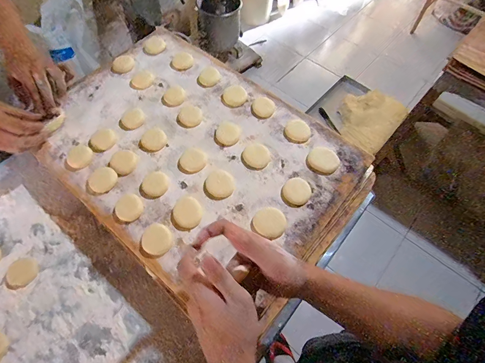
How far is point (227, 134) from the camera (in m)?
0.567
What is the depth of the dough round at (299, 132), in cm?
57.8
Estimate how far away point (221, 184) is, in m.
0.512
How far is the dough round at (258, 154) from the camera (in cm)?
54.6
